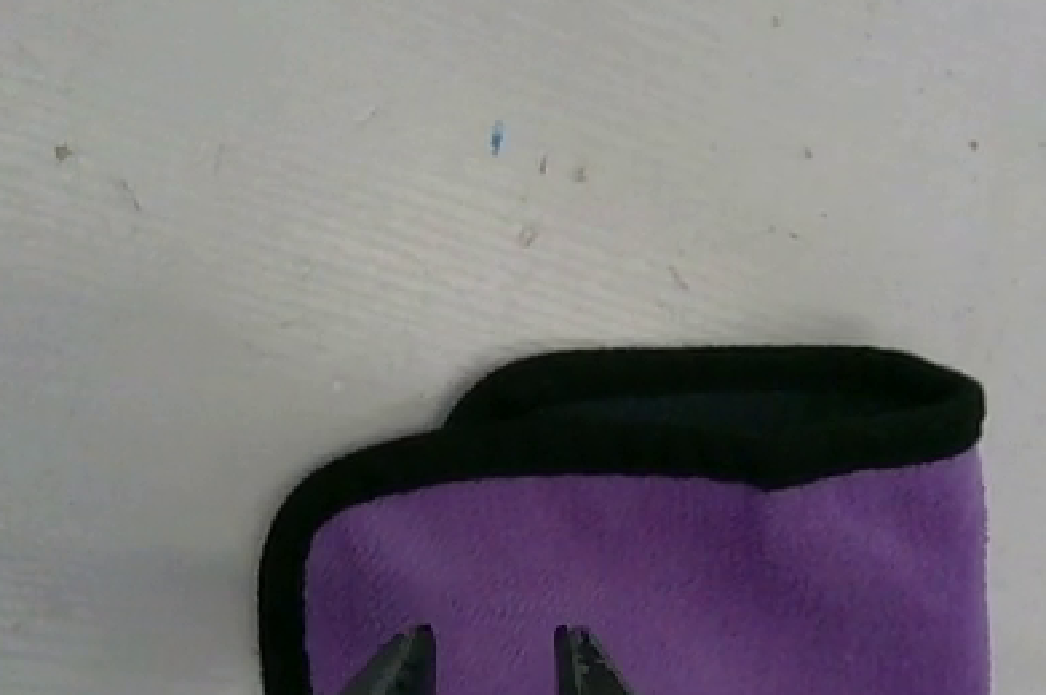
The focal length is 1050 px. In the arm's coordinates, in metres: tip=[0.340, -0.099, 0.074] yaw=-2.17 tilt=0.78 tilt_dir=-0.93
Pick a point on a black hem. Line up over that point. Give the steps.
Black hem: at (498, 437)
Spot straight below the gripper: (414, 560)
Gap right in the image ≈ 0.016 m
Gap up in the image ≈ 0.024 m
Image right, in the arm's axes = (cos(yaw), sin(yaw)) = (cos(-2.17), sin(-2.17)) = (-0.564, -0.826)
Image up, in the arm's axes = (-sin(yaw), cos(yaw)) = (0.826, -0.564)
Move = gap right × image right + gap up × image up = 0.016 × (-0.564, -0.826) + 0.024 × (0.826, -0.564) = (0.011, -0.027) m
New position = tip + move = (0.340, -0.099) + (0.011, -0.027) = (0.351, -0.126) m
Distance to move = √(0.011² + (-0.027)²) = 0.029 m
Already lined up (within 0.02 m)? 0.029 ≥ 0.02, so no
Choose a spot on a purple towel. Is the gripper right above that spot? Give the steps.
Purple towel: at (755, 517)
Spot straight below the gripper: (414, 560)
Gap right in the image ≈ 0.074 m
Gap up in the image ≈ 0.006 m
Image right, in the arm's axes = (cos(yaw), sin(yaw)) = (cos(-2.17), sin(-2.17)) = (-0.564, -0.826)
Image up, in the arm's axes = (-sin(yaw), cos(yaw)) = (0.826, -0.564)
Move = gap right × image right + gap up × image up = 0.074 × (-0.564, -0.826) + 0.006 × (0.826, -0.564) = (-0.037, -0.065) m
New position = tip + move = (0.340, -0.099) + (-0.037, -0.065) = (0.303, -0.164) m
Distance to move = √((-0.037)² + (-0.065)²) = 0.075 m
Lined up (within 0.02 m)? 0.075 ≥ 0.02, so no
